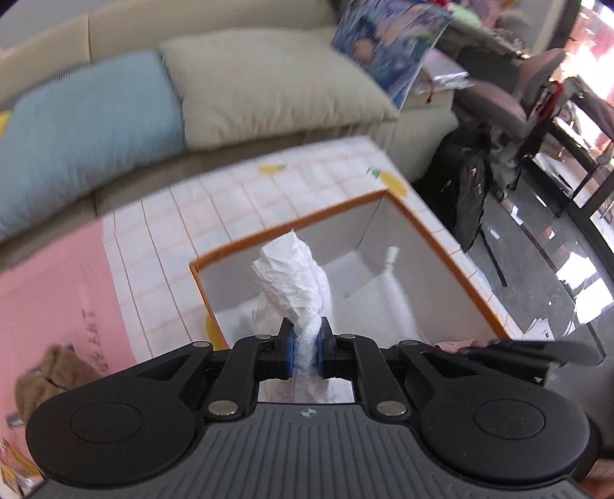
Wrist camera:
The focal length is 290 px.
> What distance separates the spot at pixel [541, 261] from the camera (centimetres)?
Approximately 104.8 cm.
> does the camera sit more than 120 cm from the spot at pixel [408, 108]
no
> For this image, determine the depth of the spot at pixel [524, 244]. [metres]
The camera is 1.079 m from the spot at pixel [524, 244].
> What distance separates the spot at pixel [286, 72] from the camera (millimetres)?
Approximately 446 mm.
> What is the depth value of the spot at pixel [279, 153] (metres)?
0.474 m, roughly.
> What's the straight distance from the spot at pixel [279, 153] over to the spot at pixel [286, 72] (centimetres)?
Close to 16.2 cm.
